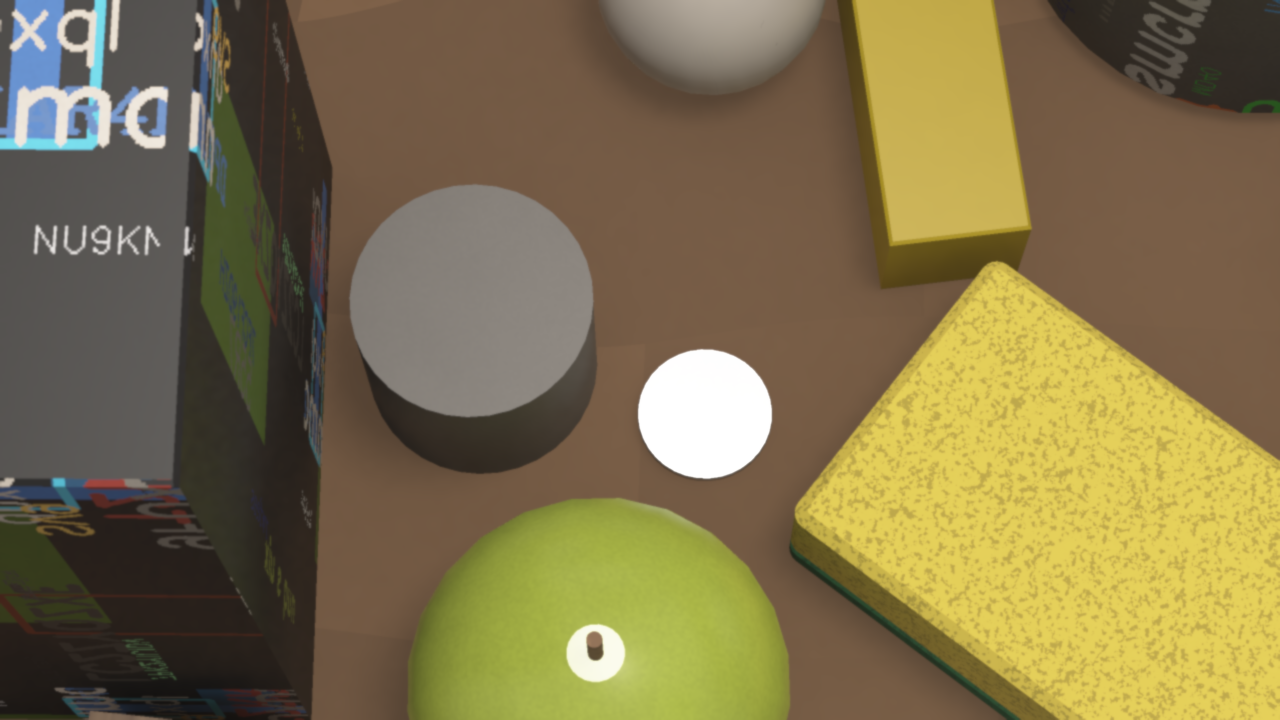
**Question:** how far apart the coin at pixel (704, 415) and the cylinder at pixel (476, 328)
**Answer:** I'd say 0.051m.

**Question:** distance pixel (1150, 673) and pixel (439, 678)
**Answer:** Approximately 0.113m.

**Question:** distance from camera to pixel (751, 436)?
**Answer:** Its depth is about 0.559m.

